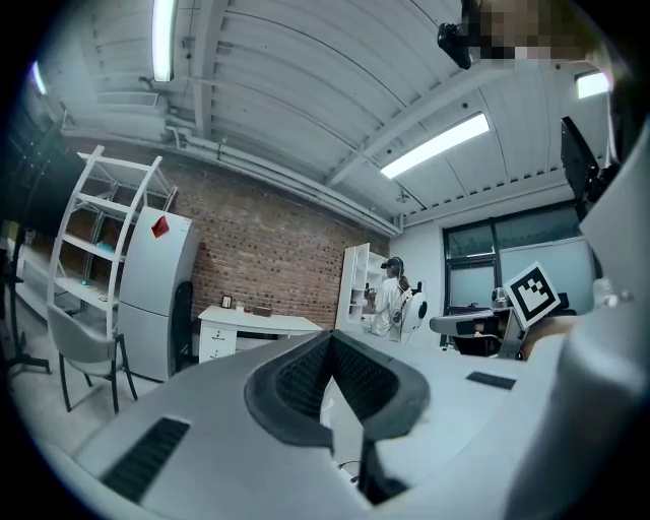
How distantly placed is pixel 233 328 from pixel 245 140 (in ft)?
7.411

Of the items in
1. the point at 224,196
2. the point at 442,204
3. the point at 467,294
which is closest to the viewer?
the point at 224,196

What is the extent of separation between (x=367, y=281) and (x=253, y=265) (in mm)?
1736

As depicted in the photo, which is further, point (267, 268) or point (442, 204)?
point (442, 204)

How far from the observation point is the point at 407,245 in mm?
2867

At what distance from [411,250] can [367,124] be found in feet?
7.539

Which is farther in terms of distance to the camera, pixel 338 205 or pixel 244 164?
pixel 338 205

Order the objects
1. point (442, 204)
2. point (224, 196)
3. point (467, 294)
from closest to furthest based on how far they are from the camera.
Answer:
point (224, 196) < point (467, 294) < point (442, 204)

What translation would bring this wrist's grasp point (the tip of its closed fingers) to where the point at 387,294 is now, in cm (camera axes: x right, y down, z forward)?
(59.4, 31.0, 133.9)

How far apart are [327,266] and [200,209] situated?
190.1 cm

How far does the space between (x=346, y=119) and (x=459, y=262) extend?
272.1 centimetres

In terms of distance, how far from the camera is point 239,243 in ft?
5.686

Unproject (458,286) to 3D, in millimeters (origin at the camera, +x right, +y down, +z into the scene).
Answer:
(2267, 505, 2147)

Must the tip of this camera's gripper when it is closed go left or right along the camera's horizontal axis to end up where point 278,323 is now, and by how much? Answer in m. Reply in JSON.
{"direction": "left", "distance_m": 0.507}

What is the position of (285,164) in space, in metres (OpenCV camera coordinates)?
(-0.594, -1.357, 1.976)

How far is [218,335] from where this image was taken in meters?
1.078

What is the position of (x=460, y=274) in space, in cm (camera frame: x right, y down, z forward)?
(231.3, 29.6, 215.8)

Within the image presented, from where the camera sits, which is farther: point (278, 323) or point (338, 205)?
point (338, 205)

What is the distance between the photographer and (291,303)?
2.002 metres

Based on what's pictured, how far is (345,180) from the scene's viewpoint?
2.239 meters

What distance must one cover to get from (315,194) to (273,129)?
3.325 ft

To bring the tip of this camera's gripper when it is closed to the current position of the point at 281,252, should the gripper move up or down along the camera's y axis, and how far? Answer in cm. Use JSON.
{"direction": "up", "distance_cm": 12.6}

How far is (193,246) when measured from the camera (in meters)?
1.242

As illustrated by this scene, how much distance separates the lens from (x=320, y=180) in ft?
7.413

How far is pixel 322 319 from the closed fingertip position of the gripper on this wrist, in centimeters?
227.2

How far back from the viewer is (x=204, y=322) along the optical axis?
103.7 centimetres

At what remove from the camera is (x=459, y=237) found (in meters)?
2.306
